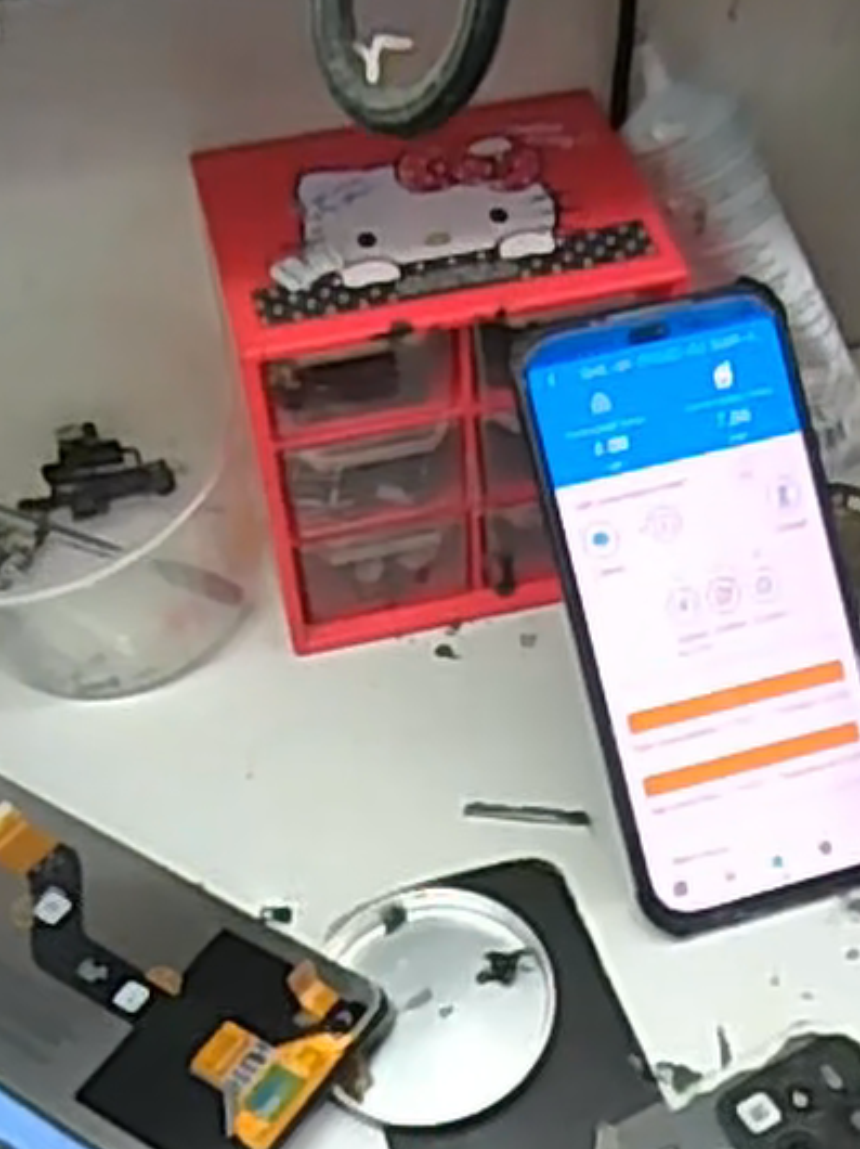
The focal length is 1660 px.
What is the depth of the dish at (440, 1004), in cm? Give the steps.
Edges: (440, 883), (440, 1128)
Real span ≈ 6.3 cm
Apparent span = 1128 − 883 = 245 px
Distance = focal length × real span ÷ apparent span = 1660 × 6.3 ÷ 245 = 42.7 cm
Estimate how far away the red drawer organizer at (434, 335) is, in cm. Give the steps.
Edges: (349, 125), (452, 626)
Real span ≈ 15.8 cm
Apparent span = √((452 − 349)² + (626 − 125)²) = 511 px
Distance = focal length × real span ÷ apparent span = 1660 × 15.8 ÷ 511 = 51.3 cm
